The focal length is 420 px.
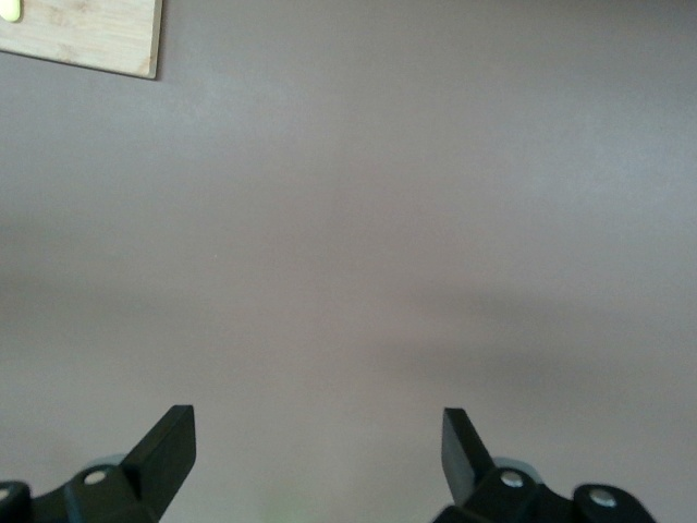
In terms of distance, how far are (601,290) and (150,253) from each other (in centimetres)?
59.8

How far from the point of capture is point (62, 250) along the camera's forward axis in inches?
21.82

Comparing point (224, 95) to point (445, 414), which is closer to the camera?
point (445, 414)

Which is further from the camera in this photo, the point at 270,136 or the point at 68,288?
the point at 68,288

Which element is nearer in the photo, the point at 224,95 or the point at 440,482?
the point at 224,95

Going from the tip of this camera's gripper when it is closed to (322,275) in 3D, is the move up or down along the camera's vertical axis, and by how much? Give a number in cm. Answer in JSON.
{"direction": "up", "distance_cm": 4.4}

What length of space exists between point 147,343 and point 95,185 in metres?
0.22

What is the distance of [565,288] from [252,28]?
0.51 m

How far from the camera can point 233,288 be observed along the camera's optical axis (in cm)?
56.1

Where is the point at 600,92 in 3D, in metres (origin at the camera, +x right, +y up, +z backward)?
(0.302, 0.207, -0.505)

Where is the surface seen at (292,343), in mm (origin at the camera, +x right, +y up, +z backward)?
(-80, -110, -576)

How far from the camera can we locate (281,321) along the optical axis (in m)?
0.57

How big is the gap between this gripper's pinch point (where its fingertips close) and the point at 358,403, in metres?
0.45

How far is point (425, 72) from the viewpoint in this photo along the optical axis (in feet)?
1.65

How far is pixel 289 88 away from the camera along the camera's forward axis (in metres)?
0.51

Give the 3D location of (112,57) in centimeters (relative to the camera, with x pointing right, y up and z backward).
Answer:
(-28.3, 24.5, -49.6)

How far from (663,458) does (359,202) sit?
0.57 metres

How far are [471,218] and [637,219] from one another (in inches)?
8.41

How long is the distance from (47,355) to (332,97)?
1.728ft

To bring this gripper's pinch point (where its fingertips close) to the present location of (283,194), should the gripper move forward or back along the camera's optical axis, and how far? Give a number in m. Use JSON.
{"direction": "forward", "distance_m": 0.372}

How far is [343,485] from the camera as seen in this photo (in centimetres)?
62.0

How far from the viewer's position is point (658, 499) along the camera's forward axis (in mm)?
614

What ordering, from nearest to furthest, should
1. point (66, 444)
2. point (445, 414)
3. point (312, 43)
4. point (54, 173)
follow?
1. point (445, 414)
2. point (312, 43)
3. point (54, 173)
4. point (66, 444)

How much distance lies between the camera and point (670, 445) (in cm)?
59.6

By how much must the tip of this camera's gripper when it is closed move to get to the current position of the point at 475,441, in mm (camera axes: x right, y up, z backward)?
(47, 8, 42)

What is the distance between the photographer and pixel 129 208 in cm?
54.2

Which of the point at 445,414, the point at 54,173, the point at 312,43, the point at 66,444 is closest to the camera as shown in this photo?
the point at 445,414
